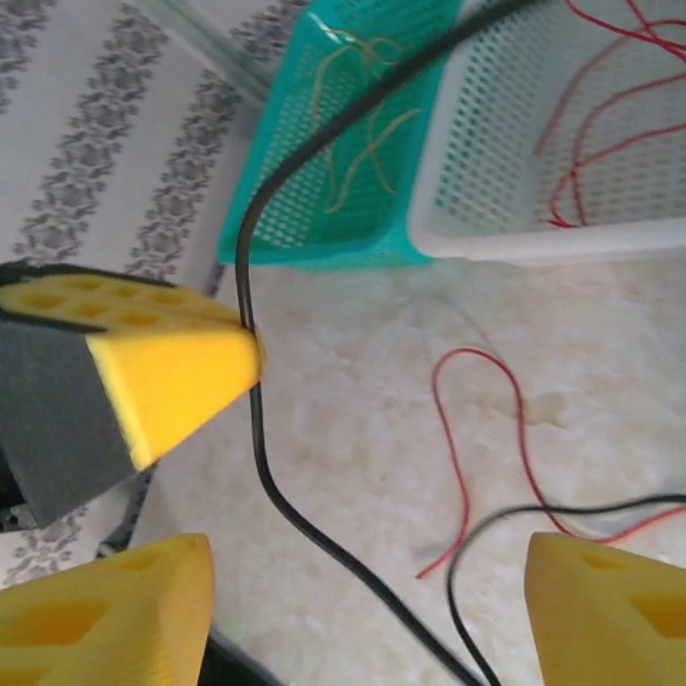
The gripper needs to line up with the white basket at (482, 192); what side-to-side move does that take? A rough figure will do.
right by 10 cm

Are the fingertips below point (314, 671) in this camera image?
no

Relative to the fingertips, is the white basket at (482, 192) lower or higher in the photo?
higher

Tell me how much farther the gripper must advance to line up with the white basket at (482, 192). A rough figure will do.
41 cm

